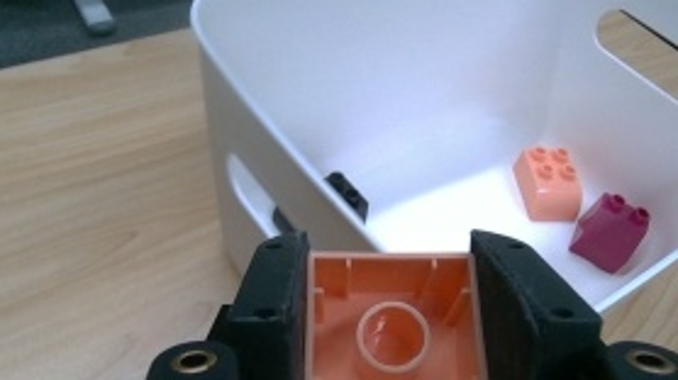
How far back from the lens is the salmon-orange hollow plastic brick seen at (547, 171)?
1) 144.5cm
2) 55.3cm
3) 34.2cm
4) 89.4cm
3)
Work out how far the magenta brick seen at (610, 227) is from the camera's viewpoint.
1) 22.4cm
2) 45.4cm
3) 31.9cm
3)
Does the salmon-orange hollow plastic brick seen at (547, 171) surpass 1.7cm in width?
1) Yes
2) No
1)
